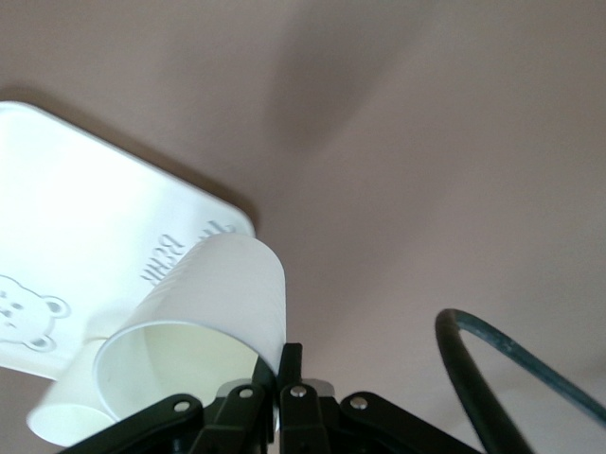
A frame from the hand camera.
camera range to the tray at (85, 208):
31 centimeters.
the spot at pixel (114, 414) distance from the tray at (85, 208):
22 centimeters.
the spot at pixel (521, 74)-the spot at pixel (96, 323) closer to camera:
The spot at pixel (521, 74).
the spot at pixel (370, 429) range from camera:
10 centimeters.
